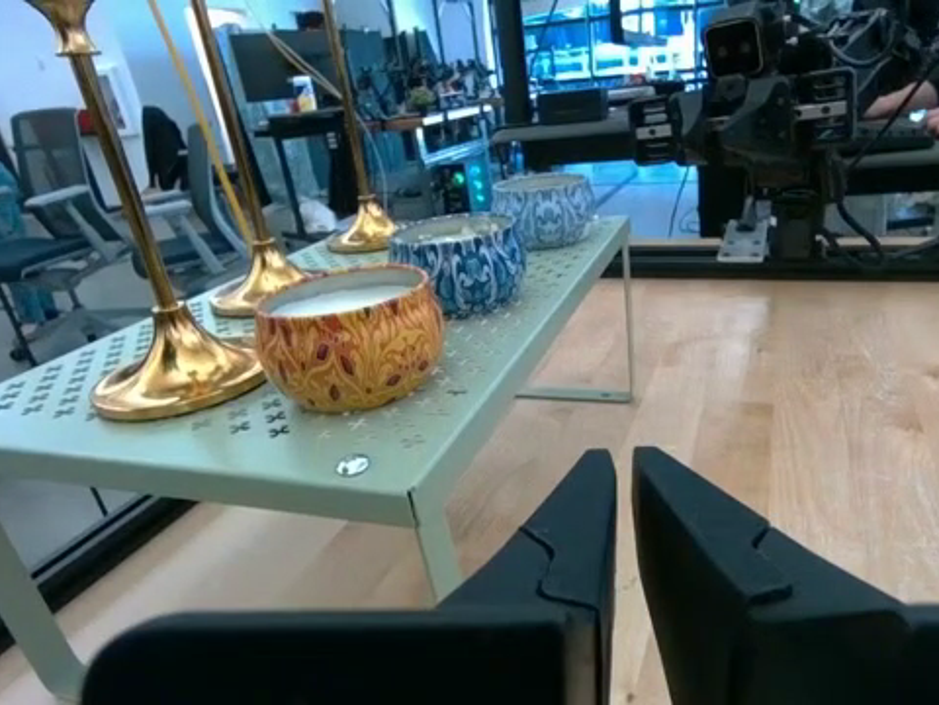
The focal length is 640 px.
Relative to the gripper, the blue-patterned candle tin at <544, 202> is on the left.
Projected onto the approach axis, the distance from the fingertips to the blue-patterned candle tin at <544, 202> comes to 10.6 inches.
